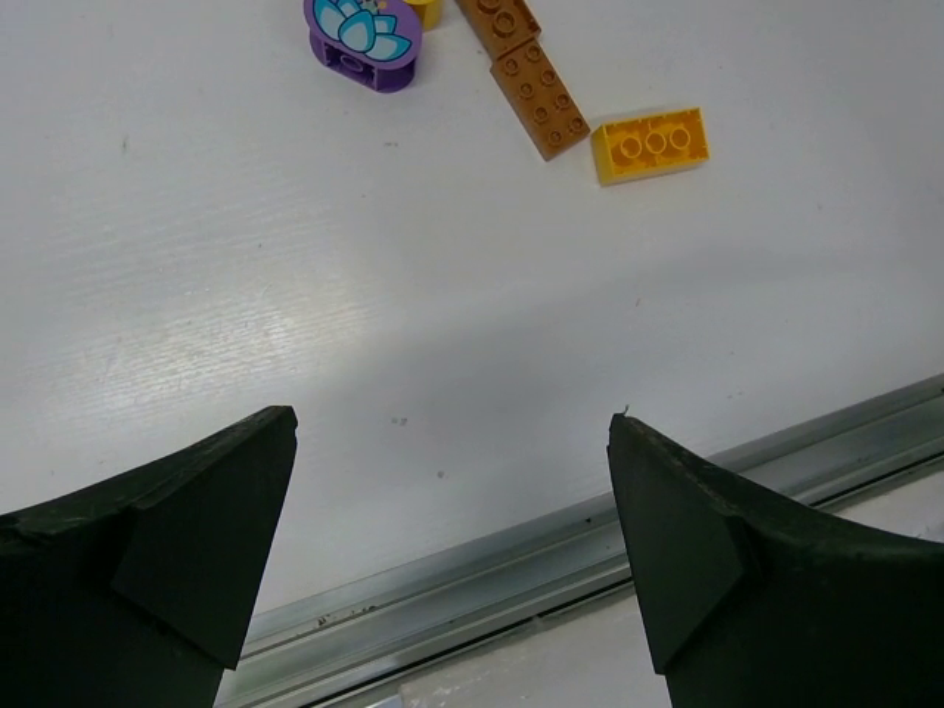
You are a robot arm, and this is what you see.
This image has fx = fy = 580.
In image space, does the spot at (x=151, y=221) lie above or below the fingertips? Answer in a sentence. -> In the shot, the spot at (x=151, y=221) is above the fingertips.
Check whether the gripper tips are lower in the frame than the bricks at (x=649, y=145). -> Yes.
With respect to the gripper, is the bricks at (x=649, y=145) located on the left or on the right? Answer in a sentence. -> Relative to my fingers, the bricks at (x=649, y=145) are on my right.
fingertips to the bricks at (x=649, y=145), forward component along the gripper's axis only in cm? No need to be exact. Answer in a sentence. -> Depth-wise, along the approach, the bricks at (x=649, y=145) lie in front of the fingers by 24 cm.
